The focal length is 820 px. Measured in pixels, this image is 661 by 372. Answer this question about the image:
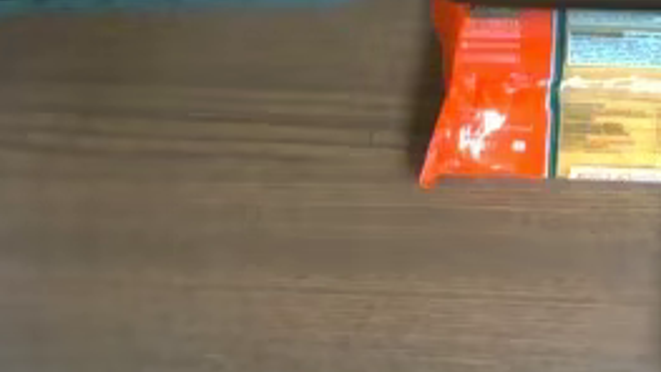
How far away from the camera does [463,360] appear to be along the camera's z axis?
39.4 cm

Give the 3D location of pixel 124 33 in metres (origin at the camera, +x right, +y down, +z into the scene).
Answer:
(-0.110, -0.081, 0.464)

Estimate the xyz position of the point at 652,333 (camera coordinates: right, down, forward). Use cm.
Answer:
(15.6, 7.1, 37.7)

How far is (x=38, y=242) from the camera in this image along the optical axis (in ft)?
1.486

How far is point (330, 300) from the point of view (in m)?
0.414

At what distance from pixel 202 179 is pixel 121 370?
0.352ft

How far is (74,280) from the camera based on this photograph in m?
0.445

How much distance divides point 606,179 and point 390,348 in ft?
0.448

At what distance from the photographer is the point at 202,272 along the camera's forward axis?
431 mm

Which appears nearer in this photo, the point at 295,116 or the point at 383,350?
the point at 383,350

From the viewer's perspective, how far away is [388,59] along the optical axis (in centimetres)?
43.0

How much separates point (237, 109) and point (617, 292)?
217 mm

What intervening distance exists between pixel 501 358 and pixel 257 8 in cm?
22.4

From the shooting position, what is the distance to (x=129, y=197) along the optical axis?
0.447 meters

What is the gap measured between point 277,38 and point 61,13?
12.4 cm

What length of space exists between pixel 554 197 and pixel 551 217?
0.034 ft

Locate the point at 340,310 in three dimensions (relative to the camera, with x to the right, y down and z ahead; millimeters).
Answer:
(6, 63, 412)

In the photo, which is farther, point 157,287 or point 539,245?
point 157,287

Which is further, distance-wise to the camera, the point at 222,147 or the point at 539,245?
the point at 222,147

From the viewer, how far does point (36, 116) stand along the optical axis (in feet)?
1.529

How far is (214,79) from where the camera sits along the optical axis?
448mm
